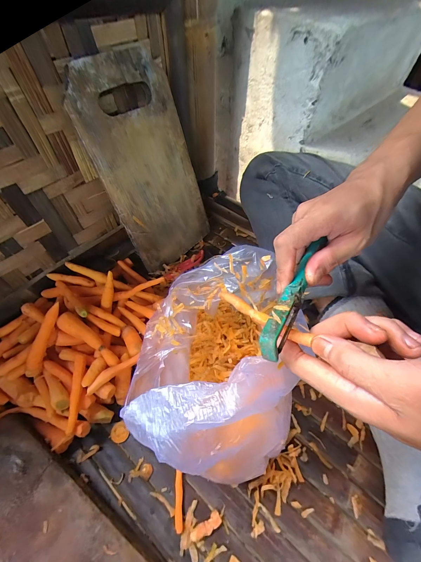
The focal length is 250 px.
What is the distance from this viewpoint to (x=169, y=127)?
0.374m

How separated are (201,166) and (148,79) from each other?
21.8 centimetres

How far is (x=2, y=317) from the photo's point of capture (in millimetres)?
361

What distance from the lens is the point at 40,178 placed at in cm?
31.3

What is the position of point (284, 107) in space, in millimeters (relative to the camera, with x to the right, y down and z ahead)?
(233, -546, 782)

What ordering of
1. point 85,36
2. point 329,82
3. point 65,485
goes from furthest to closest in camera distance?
point 329,82, point 85,36, point 65,485

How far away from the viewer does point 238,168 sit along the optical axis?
108.3cm

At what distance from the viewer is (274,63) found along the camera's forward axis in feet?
2.385

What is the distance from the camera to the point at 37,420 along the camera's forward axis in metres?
0.293

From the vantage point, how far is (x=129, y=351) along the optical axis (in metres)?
0.319

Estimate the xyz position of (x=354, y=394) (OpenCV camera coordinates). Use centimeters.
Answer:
(8.7, 6.9, 15.0)

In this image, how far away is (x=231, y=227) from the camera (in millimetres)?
518

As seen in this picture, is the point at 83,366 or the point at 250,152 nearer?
the point at 83,366

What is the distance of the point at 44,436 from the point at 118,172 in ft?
1.106

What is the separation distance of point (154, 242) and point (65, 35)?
0.832ft

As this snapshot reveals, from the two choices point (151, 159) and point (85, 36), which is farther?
point (151, 159)

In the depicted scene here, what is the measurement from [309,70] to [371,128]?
1.339 feet

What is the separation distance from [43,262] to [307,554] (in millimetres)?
475

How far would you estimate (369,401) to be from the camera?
14.4 centimetres

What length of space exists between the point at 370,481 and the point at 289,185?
39.5cm

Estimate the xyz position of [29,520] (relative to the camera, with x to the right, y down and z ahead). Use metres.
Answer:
(-0.170, 0.226, 0.234)

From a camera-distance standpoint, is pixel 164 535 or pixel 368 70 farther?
pixel 368 70

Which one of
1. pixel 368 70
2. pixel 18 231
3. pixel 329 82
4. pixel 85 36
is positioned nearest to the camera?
pixel 85 36
